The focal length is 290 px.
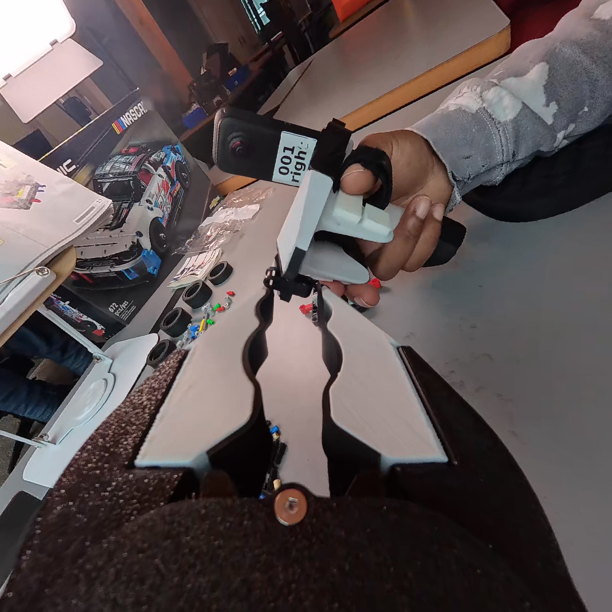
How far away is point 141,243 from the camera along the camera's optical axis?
58.1 cm

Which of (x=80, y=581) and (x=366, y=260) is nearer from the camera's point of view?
(x=80, y=581)

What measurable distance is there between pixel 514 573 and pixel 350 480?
157 millimetres

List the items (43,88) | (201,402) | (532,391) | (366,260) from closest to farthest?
(201,402), (532,391), (366,260), (43,88)

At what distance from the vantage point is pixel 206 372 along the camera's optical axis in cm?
8.5

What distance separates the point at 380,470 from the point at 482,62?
0.649m

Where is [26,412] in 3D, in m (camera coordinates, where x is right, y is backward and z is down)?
(-1.087, -1.090, 0.421)

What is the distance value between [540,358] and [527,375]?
1.3 cm

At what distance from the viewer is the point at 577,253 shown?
0.693 ft

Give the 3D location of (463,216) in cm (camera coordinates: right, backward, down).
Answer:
(15.7, -29.8, -8.8)

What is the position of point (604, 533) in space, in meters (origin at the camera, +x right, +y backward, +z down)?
(0.130, -0.123, 0.100)

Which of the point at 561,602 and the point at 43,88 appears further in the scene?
the point at 43,88

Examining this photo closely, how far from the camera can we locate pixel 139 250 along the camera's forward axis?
1.895 feet

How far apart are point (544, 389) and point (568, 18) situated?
0.925 feet

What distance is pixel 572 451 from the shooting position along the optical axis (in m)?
0.145

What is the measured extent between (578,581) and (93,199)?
2.042 ft

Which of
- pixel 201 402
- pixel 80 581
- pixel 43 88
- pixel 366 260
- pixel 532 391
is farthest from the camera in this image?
pixel 43 88

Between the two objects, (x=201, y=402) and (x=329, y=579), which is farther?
(x=201, y=402)

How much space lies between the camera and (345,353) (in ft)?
0.304

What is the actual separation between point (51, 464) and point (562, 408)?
550mm

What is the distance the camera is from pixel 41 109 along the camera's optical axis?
1.716 ft

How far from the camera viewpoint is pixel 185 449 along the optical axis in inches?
2.48

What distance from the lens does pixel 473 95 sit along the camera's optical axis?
0.239m
